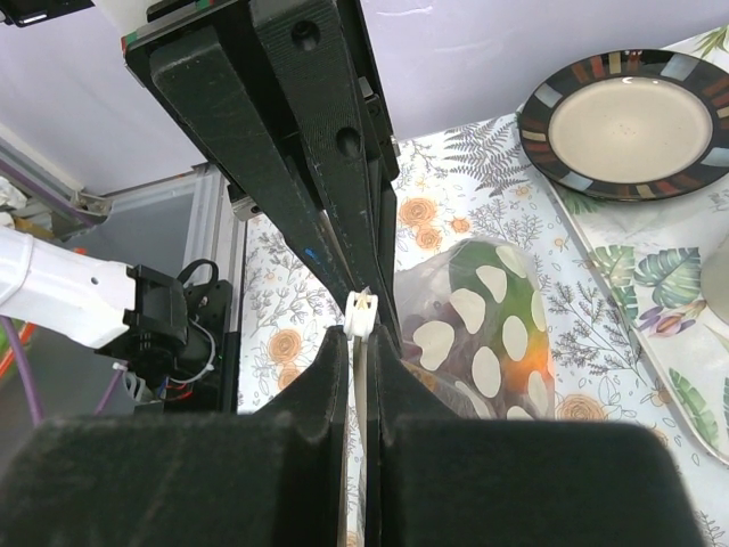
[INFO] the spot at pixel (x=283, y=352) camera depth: 50 cm
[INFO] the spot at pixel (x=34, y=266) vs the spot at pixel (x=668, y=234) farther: the spot at pixel (x=668, y=234)
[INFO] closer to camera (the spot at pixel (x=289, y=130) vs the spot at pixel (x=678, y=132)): the spot at pixel (x=289, y=130)
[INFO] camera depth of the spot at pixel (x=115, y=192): 71 cm
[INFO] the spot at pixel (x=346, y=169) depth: 14 cm
